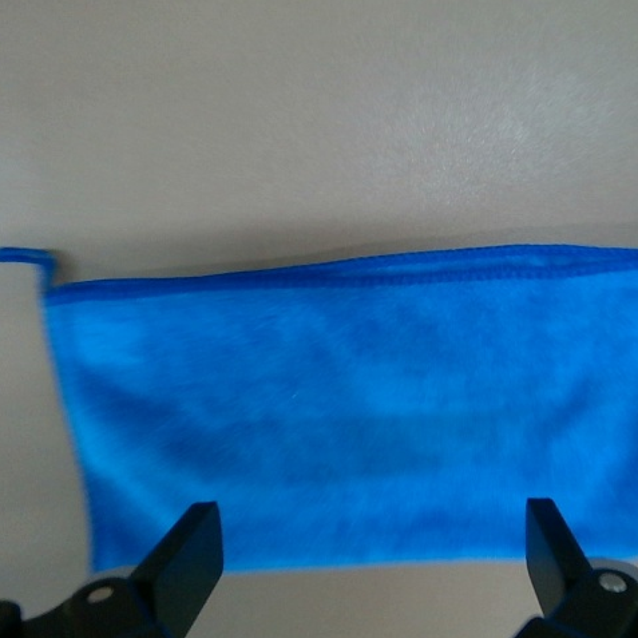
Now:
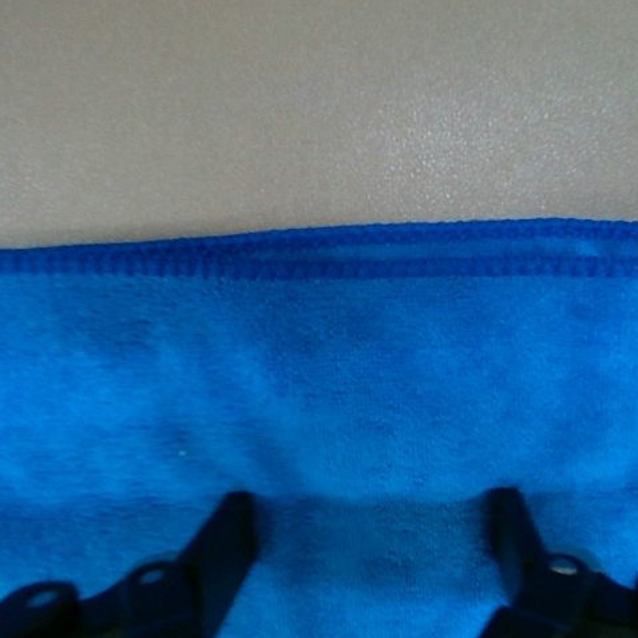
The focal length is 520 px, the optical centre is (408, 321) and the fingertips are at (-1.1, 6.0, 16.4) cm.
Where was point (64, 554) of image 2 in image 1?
[226, 457]
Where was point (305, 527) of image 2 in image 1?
[372, 435]
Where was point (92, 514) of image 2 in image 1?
[242, 433]
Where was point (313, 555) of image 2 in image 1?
[378, 452]
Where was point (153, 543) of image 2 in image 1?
[278, 450]
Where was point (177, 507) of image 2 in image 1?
[291, 427]
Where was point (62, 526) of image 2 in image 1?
[224, 441]
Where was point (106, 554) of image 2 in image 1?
[250, 457]
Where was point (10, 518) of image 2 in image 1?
[195, 437]
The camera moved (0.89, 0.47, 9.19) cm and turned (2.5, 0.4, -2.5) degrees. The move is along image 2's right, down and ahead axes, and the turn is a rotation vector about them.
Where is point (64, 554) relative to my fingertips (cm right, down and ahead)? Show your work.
Match in image 1: (226, 457)
Lens distortion: small
Corrected for the turn = (226, 457) rotated by (-2.5, -0.4, 2.5) degrees = (213, 474)
Parallax in x = 213 - 64 = 149 px
Pixels from centre = 213 - 408 = -195 px
Depth = (focal length * move right - pixels from centre * move ahead) / parallax = (520 * 0.89 - (-195) * 9.19) / 149 = (462.8 - (-1792.05)) / 149 = 2254.85 / 149 = 15.1 cm
Right of the camera ~ -10.1 cm
Down from the camera ~ 6.9 cm
Offset = (right, down, depth) - fingertips = (-10.1, 6.9, 15.1) - (-1.1, 6.0, 16.4) = (-9.0, 0.9, -1.3) cm
Between the fingers? no
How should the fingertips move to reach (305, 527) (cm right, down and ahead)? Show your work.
Match in image 1: (372, 435)
Lens distortion: small
Corrected for the turn = (372, 435) rotated by (-2.5, -0.4, 2.5) degrees = (362, 457)
Parallax in y = 457 - 527 = -70 px
Pixels from centre = 457 - 321 = 136 px
Depth = (focal length * move down - pixels from centre * move ahead) / parallax = (520 * 0.47 - 136 * 9.19) / (-70) = (244.4 - 1249.84) / (-70) = -1005.44 / (-70) = 14.4 cm
Right of the camera = (x - centre x) * depth / focal length = (305 - 408) * 14.4 / 520 = -2.9 cm
Down from the camera = (y - centre y) * depth / focal length = (527 - 321) * 14.4 / 520 = 5.7 cm
Offset = (right, down, depth) - fingertips = (-2.9, 5.7, 14.4) - (-1.1, 6.0, 16.4) = (-1.8, -0.3, -2.0) cm
Between the fingers? yes
